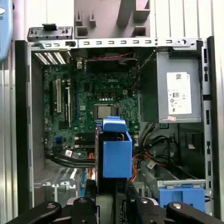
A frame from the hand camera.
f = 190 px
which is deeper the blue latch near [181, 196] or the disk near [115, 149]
the blue latch

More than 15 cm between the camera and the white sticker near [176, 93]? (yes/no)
yes

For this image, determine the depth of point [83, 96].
47.6 cm

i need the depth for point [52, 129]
46.7 cm

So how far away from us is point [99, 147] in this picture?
13.0 cm

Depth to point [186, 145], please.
35.1 cm

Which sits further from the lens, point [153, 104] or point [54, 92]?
point [54, 92]

